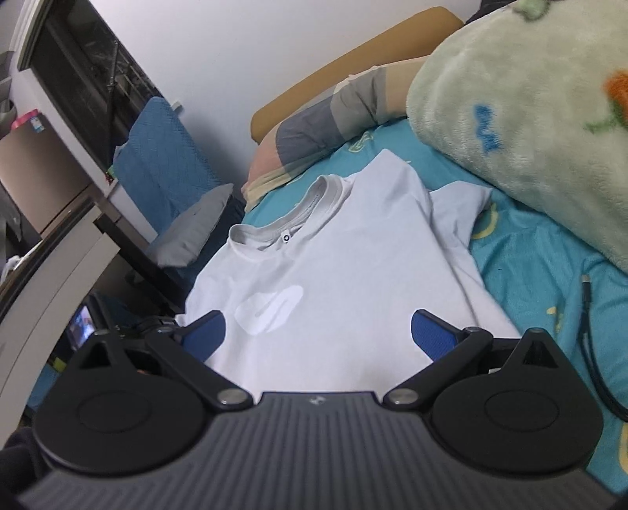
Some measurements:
(1) If I'm looking through this camera, how far away is the spot at pixel column 568, row 230? Report lengths in inches.
Solution: 7.8
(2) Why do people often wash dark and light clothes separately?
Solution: To stop dye from running onto the lighter ones.
(3) The spot at pixel column 544, row 277 is how far from the fleece blanket seen at column 530, row 137? Report lengths in inches.
Solution: 4.5
(4) How far does the fleece blanket seen at column 530, row 137 lie from the point of view of this shot? Report lengths in inches.
Solution: 7.0
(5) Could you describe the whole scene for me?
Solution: A white shirt lies spread on a bed with teal bedding, with a checked pillow and a fluffy pale cover behind it. Two dark gripper fingers with blue pads reach in from the bottom of the view. On the left there is a blue chair with a grey cushion, near a dark window and a piece of furniture.
(6) What's the distance to the spot at pixel column 112, row 200 from the camera position? Report lengths in inches.
Solution: 62.3
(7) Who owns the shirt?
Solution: I can't tell from the photo.
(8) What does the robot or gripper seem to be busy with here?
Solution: It seems to be handling a garment laid out on a bed, perhaps to fold it.
